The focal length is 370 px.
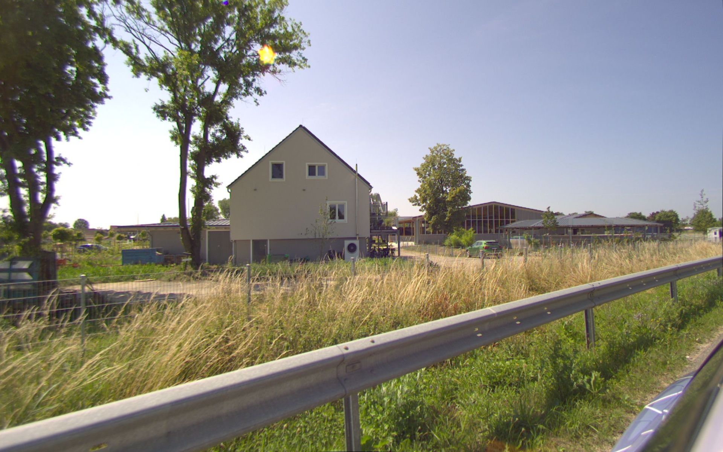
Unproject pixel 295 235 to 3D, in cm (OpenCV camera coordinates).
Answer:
(-477, 108, 2906)

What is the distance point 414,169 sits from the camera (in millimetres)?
56103

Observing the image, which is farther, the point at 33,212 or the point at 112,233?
the point at 112,233

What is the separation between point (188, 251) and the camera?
71.1ft

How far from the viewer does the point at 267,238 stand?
1134 inches

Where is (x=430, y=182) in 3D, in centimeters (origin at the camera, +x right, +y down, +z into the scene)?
(1076, -547, 5402)

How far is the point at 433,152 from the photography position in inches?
2162

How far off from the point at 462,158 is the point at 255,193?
1389 inches

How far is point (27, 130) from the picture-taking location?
18.6 meters

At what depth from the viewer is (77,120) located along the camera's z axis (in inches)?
764

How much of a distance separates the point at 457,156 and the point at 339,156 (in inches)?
1176

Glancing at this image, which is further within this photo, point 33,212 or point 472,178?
point 472,178

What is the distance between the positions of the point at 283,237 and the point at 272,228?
1.10 meters

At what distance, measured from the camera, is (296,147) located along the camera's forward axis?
2925cm

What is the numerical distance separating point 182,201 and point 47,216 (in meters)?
6.19

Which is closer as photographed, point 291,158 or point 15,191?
point 15,191

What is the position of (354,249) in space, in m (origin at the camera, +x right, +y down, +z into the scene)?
(-0.19, 2.03, 28.83)

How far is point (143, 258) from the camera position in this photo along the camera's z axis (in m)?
25.6

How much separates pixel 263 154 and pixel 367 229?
32.1 ft

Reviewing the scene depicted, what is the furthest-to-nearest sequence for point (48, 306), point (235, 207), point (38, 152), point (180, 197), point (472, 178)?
point (472, 178) > point (235, 207) > point (180, 197) > point (38, 152) > point (48, 306)

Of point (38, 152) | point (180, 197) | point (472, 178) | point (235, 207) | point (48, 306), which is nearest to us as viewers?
point (48, 306)

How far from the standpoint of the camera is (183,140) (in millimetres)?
21514

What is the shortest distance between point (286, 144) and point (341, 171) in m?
4.68
